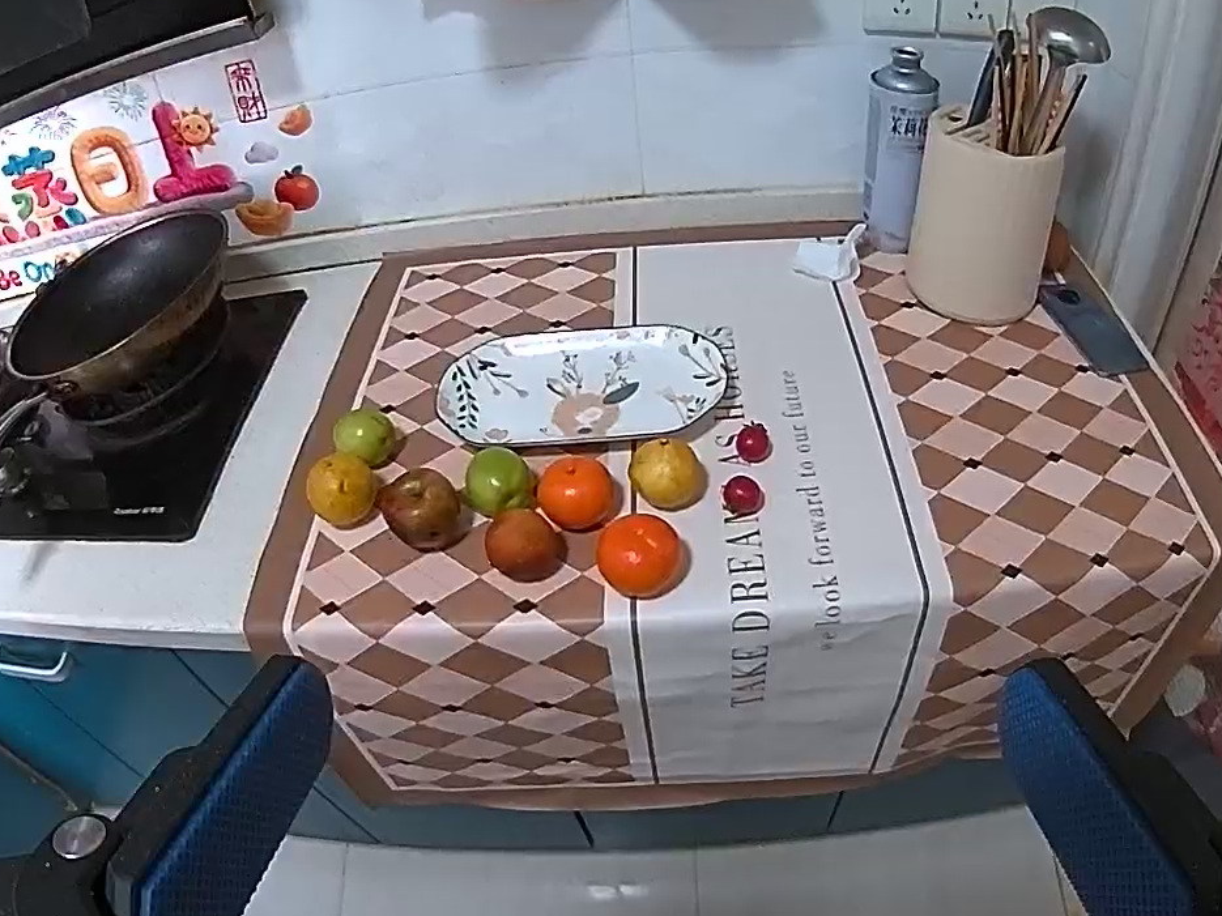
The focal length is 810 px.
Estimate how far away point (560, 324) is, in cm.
87.0
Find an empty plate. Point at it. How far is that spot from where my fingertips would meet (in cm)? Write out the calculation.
Where the fingertips would meet: at (669, 654), depth ≈ 12.9 cm
Empty plate: at (475, 382), depth ≈ 79.1 cm
Forward = object depth - fingertip depth = 79.1 - 12.9 = 66.2 cm
Right of the fingertips ≈ -18.8 cm
Down from the fingertips ≈ -8.7 cm
Distance = sqrt(forward^2 + right^2 + down^2) = sqrt(66.2^2 + (-18.8)^2 + (-8.7)^2) = 69.4 cm
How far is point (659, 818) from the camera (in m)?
1.011
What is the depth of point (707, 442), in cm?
72.8
